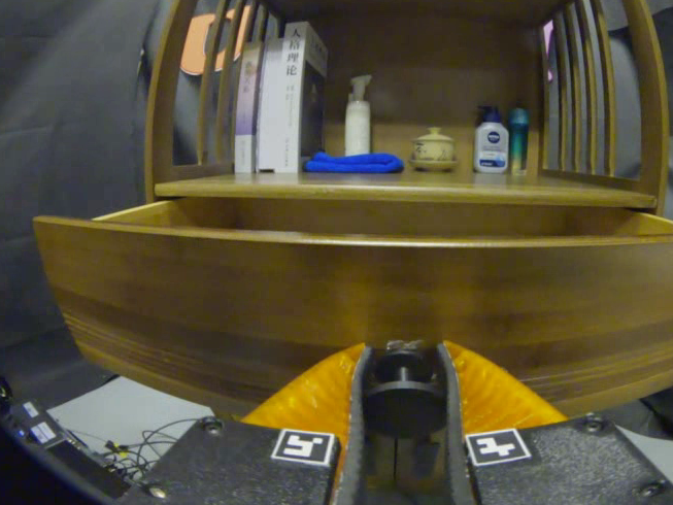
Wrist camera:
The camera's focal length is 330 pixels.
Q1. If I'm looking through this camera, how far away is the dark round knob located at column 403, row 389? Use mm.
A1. 102 millimetres

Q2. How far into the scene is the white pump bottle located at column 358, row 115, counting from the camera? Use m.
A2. 0.533 metres

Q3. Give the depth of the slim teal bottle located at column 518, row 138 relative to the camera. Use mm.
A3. 508 millimetres

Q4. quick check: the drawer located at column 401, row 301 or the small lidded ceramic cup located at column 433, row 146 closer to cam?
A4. the drawer

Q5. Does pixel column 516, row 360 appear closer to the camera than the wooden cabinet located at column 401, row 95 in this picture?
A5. yes

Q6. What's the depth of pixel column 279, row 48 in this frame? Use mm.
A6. 409 millimetres

